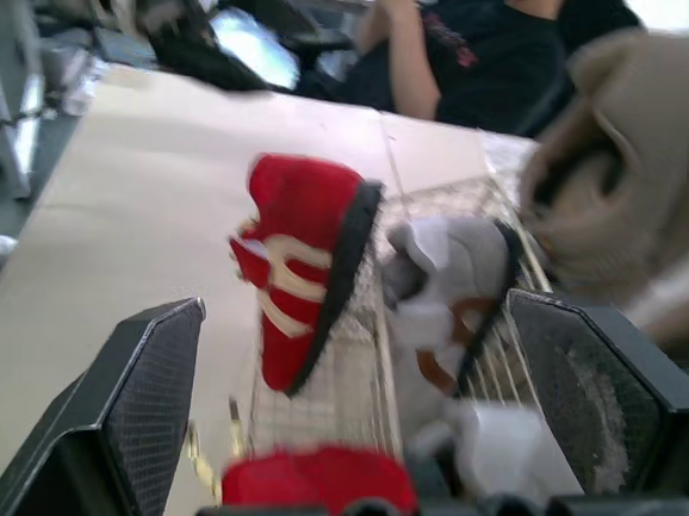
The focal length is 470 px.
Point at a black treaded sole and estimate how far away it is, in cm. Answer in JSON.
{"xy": [354, 235], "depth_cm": 21.9}
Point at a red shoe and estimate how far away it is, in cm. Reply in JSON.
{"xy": [302, 253], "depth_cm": 22.8}
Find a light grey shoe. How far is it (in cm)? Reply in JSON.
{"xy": [449, 274], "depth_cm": 23.5}
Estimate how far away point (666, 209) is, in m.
0.176
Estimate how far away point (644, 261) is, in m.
0.193
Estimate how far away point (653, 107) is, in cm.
16.1
